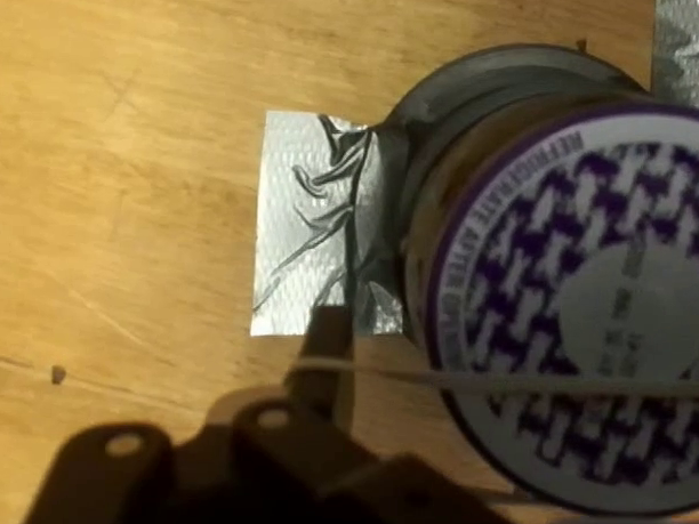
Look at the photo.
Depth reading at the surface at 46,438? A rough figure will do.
about 284 millimeters

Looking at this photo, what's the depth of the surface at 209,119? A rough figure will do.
about 262 millimeters

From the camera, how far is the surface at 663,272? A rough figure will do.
about 125 millimeters

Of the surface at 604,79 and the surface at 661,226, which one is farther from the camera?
the surface at 604,79

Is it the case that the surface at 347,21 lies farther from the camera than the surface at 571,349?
yes

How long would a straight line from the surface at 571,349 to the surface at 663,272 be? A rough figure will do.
about 18 millimeters

